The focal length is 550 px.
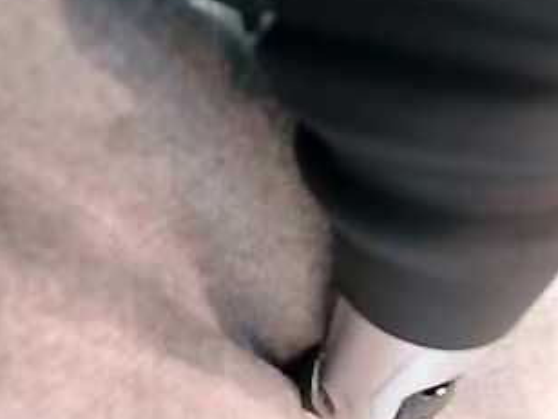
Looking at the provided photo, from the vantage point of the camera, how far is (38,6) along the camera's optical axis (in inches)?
2.53

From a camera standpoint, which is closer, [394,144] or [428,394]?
[394,144]

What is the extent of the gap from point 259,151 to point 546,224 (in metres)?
0.037

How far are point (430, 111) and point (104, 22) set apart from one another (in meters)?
0.040

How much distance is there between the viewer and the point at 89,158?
65 millimetres

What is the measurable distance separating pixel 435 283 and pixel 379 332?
0.034ft

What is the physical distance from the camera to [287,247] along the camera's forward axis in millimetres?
79

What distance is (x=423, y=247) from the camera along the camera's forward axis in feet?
0.221

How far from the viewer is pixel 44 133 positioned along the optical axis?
6.2 centimetres

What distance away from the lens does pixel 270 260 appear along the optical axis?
7.9cm

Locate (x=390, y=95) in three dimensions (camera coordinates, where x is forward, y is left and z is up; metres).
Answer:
(0.056, -0.010, 0.011)

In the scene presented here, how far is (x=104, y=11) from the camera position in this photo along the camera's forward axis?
0.226ft

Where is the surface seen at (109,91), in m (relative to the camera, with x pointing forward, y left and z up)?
(0.070, 0.021, 0.014)

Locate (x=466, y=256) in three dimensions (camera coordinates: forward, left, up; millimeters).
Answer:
(68, -23, -6)

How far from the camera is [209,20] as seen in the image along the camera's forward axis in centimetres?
7.7

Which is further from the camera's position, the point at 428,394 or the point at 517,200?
the point at 428,394

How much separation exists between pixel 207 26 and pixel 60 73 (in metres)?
0.021

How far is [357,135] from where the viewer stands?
5.9cm

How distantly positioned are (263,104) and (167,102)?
13mm
